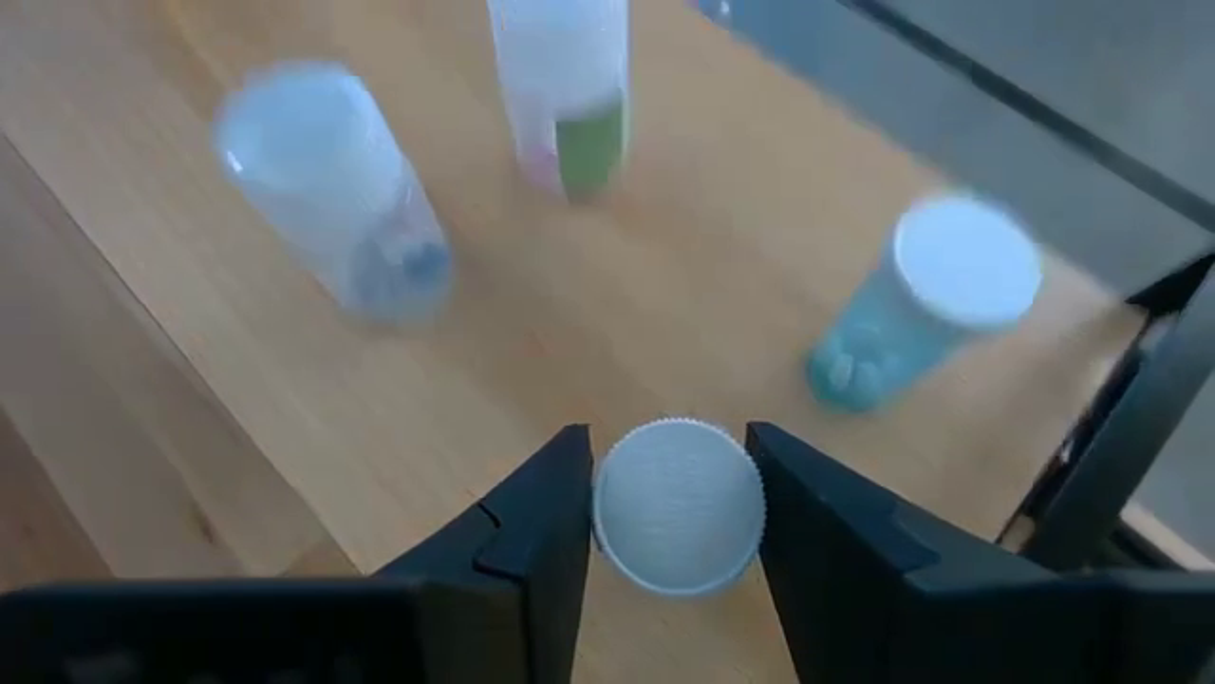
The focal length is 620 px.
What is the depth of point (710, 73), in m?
0.198
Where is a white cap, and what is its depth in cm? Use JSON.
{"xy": [676, 510], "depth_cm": 8.7}
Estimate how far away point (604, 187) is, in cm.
18.1
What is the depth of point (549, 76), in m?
0.144
